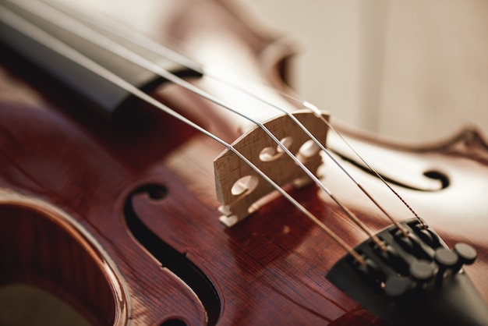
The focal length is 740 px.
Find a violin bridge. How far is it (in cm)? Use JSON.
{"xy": [268, 161], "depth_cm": 21.1}
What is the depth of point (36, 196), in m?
0.238
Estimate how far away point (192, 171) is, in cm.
23.9
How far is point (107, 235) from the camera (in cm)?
22.3
